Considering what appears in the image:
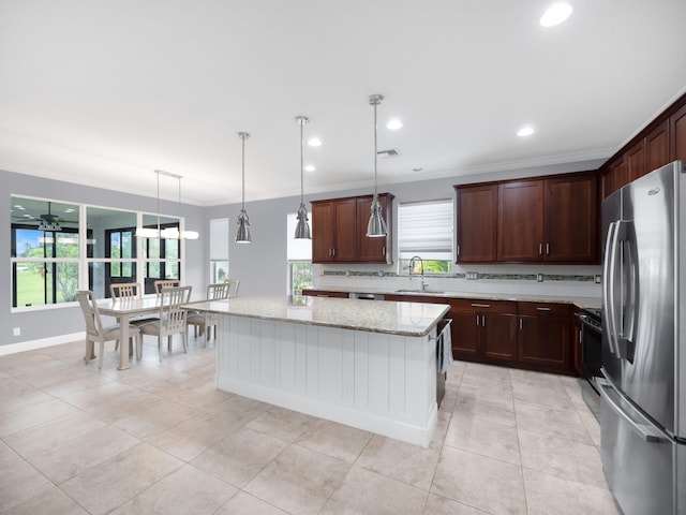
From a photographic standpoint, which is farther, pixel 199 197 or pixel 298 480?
pixel 199 197

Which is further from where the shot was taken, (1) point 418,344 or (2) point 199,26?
(1) point 418,344

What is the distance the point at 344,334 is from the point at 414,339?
0.59 metres

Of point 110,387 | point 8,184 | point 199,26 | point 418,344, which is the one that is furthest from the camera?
point 8,184

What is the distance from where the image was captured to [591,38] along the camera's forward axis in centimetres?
189

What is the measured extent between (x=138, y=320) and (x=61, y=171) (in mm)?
2690

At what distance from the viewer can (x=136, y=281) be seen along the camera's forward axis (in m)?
6.18

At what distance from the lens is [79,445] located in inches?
89.0

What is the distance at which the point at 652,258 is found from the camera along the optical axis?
1500 millimetres

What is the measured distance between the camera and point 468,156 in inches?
161

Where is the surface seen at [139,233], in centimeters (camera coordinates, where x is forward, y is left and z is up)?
(468, 307, 36)

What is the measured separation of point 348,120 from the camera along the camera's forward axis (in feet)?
10.0

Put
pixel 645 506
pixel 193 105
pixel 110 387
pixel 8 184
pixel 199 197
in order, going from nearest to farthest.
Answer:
1. pixel 645 506
2. pixel 193 105
3. pixel 110 387
4. pixel 8 184
5. pixel 199 197

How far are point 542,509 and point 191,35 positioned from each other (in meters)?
3.43

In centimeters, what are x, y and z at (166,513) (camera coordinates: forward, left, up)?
(166, 95, -137)

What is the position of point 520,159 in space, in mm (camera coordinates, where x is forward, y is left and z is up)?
(4195, -2406, 1330)

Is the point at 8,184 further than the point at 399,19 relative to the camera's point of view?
Yes

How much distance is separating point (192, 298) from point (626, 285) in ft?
22.1

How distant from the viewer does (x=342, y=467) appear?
2047 mm

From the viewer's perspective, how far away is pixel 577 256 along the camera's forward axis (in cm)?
376

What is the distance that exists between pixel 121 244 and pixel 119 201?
810 millimetres

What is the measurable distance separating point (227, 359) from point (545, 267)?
13.6 feet

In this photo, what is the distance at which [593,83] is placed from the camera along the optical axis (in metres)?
2.38
